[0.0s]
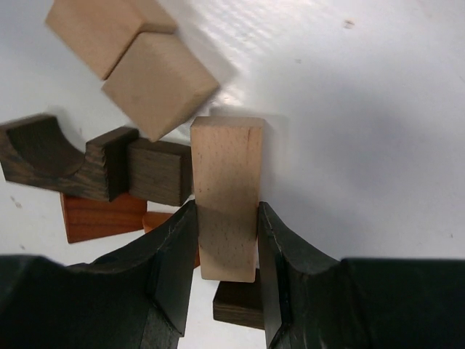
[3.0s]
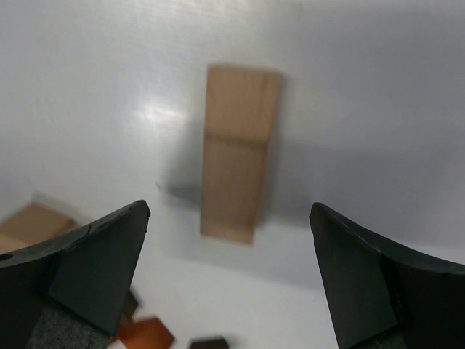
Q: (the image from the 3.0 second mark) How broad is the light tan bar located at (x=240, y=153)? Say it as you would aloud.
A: three centimetres
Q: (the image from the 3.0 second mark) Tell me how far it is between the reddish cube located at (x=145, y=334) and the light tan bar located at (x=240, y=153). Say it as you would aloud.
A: seventeen centimetres
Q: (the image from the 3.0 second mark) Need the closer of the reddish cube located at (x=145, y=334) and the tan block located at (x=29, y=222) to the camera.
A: the tan block
